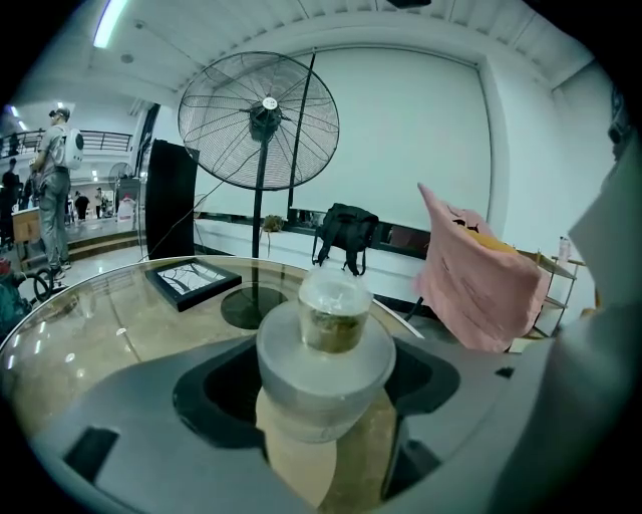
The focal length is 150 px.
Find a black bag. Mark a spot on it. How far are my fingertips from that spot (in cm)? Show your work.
Where the fingertips would meet: at (330, 326), depth ≈ 11.0 cm
Black bag: at (344, 230), depth ≈ 108.7 cm
Ahead = object depth - fingertip depth = 108.7 - 11.0 = 97.7 cm
Right of the fingertips ≈ 16.9 cm
Down from the fingertips ≈ -25.2 cm
Straight-line distance = √(ahead² + right² + down²) = √(97.7² + 16.9² + (-25.2)²) = 102.3 cm
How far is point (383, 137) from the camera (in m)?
1.050
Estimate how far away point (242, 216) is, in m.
1.792
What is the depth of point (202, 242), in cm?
170.0
